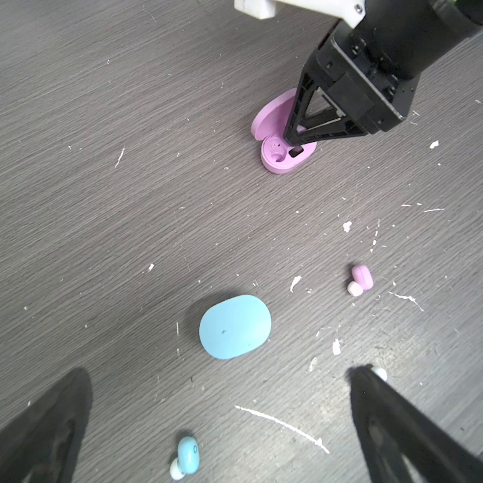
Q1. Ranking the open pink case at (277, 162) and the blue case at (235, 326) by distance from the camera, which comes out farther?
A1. The open pink case is further away.

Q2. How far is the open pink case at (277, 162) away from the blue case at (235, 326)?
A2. Looks like 15.1 cm.

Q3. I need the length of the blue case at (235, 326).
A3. around 5.8 cm

